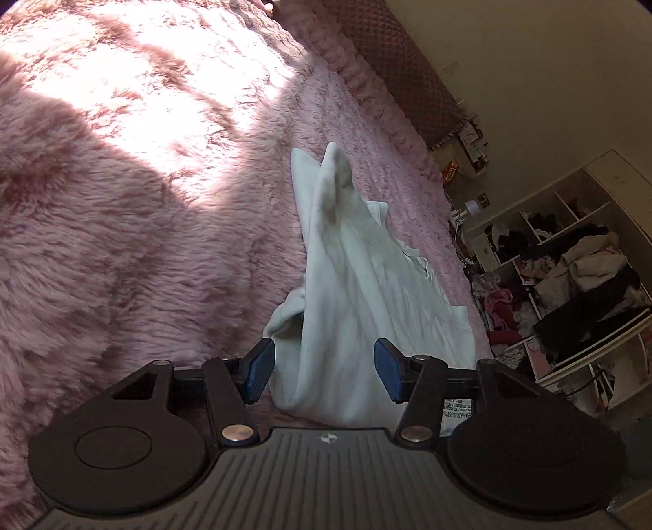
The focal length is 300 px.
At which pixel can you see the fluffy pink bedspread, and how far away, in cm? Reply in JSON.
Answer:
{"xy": [122, 228], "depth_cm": 11.5}

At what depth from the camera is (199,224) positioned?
0.159 metres

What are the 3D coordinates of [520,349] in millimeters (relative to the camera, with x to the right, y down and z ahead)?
(1533, 614, 1998)

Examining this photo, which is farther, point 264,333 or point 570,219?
point 570,219

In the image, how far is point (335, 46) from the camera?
1176 millimetres

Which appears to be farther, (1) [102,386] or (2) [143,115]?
(2) [143,115]

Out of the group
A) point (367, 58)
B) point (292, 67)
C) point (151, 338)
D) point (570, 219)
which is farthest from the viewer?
point (570, 219)

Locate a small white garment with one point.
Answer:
[359,285]

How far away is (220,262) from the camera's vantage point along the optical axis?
0.159 m

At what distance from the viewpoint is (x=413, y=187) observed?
119.3cm

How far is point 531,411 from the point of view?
0.186 feet

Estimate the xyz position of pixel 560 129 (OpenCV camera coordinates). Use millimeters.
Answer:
(2102, -1277, 1907)

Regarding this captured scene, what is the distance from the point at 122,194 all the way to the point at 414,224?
2.242 ft

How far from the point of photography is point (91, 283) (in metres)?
0.093

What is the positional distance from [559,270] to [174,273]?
2722 millimetres

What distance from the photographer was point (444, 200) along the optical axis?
1.521 meters

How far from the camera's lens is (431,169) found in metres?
1.581

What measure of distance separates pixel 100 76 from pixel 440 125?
2.134 meters

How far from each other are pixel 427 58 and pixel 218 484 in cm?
237.6
